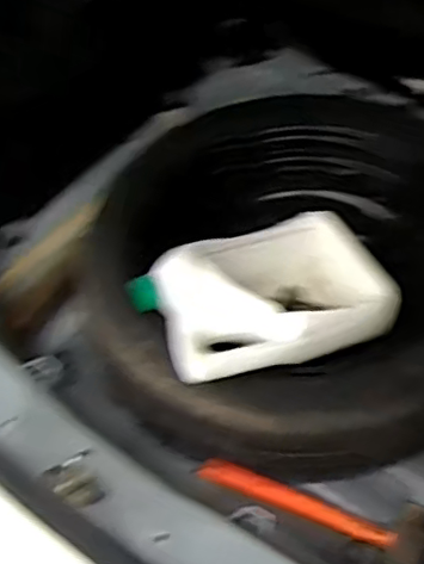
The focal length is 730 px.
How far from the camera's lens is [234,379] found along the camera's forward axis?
3.072ft

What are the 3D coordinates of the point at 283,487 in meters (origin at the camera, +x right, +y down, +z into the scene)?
(0.098, 0.284, 0.982)

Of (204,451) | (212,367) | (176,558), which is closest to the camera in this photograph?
(176,558)

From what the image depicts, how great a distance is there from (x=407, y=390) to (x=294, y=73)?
79.1 centimetres

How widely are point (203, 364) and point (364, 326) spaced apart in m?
0.22

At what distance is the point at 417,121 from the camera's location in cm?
131.2

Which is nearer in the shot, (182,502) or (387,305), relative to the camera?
(182,502)

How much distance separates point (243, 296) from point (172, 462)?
0.900 feet

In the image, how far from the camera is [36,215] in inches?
50.97

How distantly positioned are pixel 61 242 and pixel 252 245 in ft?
1.13

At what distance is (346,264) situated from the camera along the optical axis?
1079 millimetres

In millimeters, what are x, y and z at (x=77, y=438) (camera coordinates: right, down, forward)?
(-191, 223, 1038)

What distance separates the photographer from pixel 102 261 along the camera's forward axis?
1159 mm

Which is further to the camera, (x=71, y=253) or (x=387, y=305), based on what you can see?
(x=71, y=253)

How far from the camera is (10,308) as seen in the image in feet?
3.79

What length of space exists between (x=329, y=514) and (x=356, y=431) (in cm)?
12.9

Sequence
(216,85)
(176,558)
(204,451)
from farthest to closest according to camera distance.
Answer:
(216,85)
(204,451)
(176,558)

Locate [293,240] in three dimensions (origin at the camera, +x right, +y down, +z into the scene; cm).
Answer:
(11.8, -6.0, 105.9)

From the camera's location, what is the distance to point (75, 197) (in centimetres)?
133.3

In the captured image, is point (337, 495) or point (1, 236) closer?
point (337, 495)

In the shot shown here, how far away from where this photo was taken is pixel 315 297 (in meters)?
1.09

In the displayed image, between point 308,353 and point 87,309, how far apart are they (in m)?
0.38

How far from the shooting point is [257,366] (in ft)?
3.06
